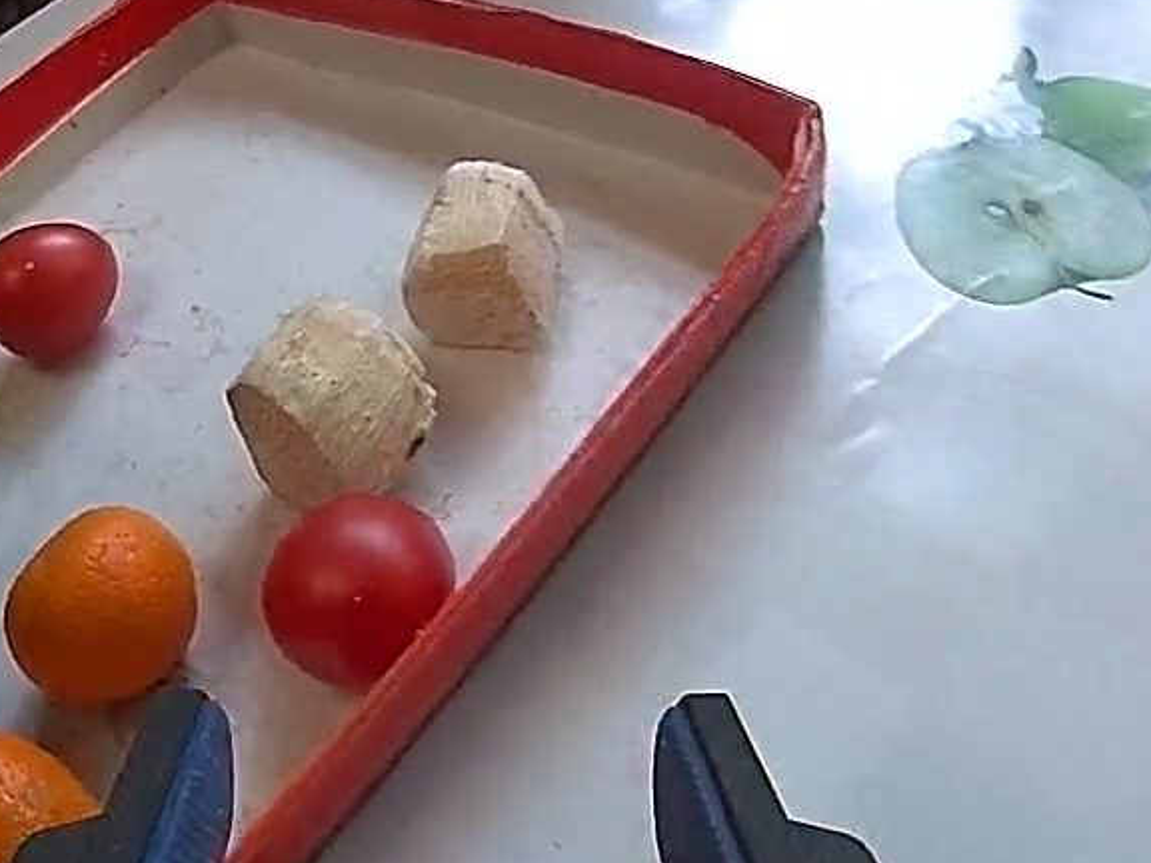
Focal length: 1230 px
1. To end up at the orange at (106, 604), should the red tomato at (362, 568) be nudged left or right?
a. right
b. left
b.
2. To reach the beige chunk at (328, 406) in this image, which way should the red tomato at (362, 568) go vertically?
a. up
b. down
a.
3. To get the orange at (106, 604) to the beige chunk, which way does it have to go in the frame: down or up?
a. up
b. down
a.
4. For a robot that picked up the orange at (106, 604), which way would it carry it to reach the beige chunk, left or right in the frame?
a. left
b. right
b.
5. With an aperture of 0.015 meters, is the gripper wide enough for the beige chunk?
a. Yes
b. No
b.
